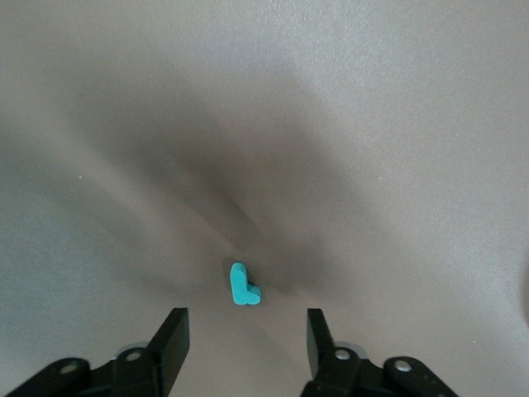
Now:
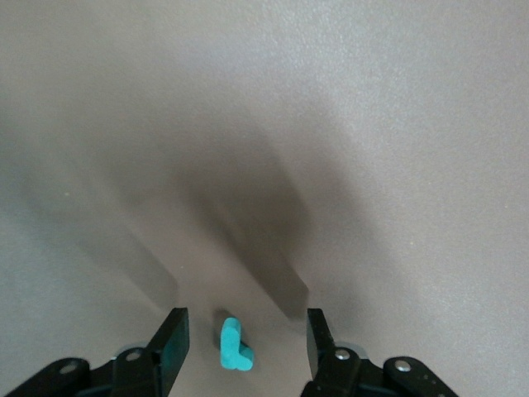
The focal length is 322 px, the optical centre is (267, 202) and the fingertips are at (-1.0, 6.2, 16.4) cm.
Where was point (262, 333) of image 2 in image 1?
[265, 273]
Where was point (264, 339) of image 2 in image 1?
[268, 278]
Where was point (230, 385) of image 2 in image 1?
[244, 319]
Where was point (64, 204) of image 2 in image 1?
[79, 185]
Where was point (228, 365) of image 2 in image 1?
[240, 301]
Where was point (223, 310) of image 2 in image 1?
[230, 258]
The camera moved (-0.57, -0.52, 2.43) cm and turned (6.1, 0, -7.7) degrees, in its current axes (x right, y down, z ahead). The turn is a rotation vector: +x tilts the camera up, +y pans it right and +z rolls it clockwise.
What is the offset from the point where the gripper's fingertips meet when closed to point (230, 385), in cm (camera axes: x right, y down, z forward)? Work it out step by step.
In image 1: (244, 319)
Lens distortion: small
Without the rotation = (244, 319) rotated by (-6.1, 0, 7.7) degrees = (224, 355)
Shift in y = 355 - 385 = -30 px
Pixels from centre = 355 - 202 = 153 px
Depth = (focal length * move down - pixels from centre * move ahead) / shift = (322 * (-0.52) - 153 * 2.43) / (-30) = (-167.44 - 371.79) / (-30) = -539.23 / (-30) = 18.0 cm
Right of the camera ~ -2.1 cm
Down from the camera ~ 10.4 cm
Offset = (right, down, depth) - fingertips = (-2.1, 10.4, 18.0) - (-1.0, 6.2, 16.4) = (-1.1, 4.2, 1.6) cm
If I closed now, would that point be between the fingertips? no
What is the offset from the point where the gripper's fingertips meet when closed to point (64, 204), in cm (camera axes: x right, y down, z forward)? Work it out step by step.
In image 1: (79, 185)
Lens distortion: small
Without the rotation = (79, 185) rotated by (-6.1, 0, 7.7) degrees = (81, 194)
Shift in x = 81 - 64 = 17 px
Pixels from centre = 81 - 267 = -186 px
Depth = (focal length * move right - pixels from centre * move ahead) / shift = (322 * (-0.57) - (-186) * 2.43) / 17 = (-183.54 - (-451.98)) / 17 = 268.44 / 17 = 15.8 cm
Right of the camera = (x - centre x) * depth / focal length = (64 - 267) * 15.8 / 322 = -10.0 cm
Down from the camera = (y - centre y) * depth / focal length = (204 - 202) * 15.8 / 322 = 0.1 cm
Offset = (right, down, depth) - fingertips = (-10.0, 0.1, 15.8) - (-1.0, 6.2, 16.4) = (-9.0, -6.1, -0.6) cm
If I closed now, would that point be between the fingertips? no
